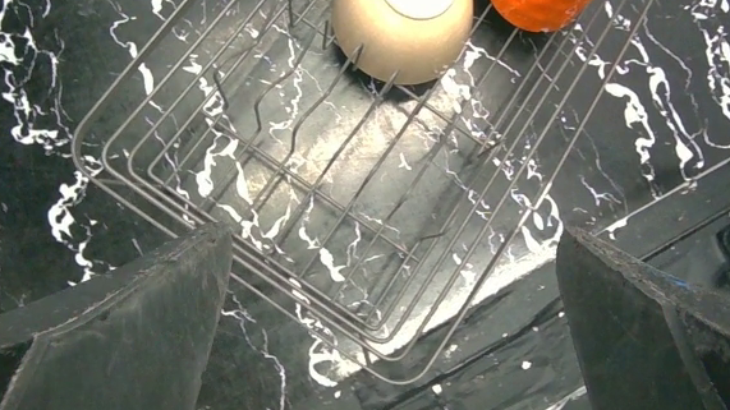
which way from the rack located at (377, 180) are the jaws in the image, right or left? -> Right.
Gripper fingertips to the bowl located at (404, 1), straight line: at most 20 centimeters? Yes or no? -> No.
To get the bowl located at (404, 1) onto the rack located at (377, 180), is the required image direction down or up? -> Down.
